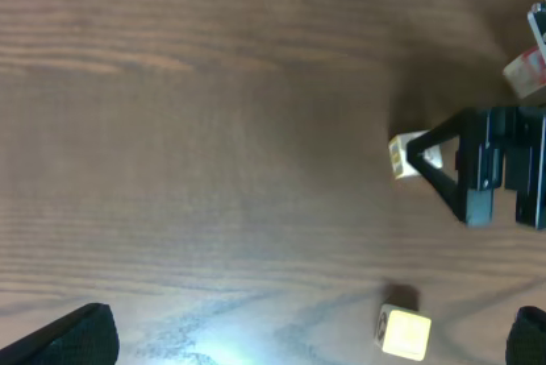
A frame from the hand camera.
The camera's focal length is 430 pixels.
How far away is the block @ (403, 331) from the hand's fingertips?
(A) 0.135 m (B) 0.233 m (C) 0.045 m (D) 0.078 m
(B) 0.233 m
